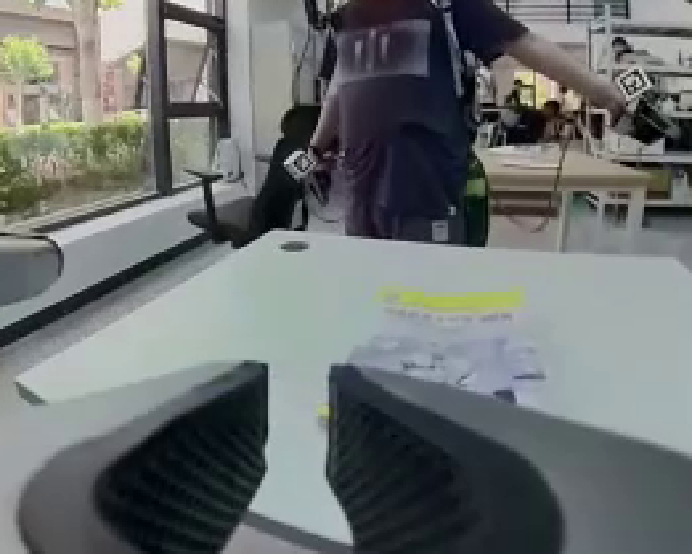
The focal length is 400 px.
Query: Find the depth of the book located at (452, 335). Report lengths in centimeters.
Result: 46.5 cm
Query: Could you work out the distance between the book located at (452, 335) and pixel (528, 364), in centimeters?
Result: 9.6 cm
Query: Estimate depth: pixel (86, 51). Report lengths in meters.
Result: 1.944 m
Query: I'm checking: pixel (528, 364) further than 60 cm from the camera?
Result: No
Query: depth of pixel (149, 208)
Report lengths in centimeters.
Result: 262.5 cm
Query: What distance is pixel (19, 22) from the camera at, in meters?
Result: 1.462 m
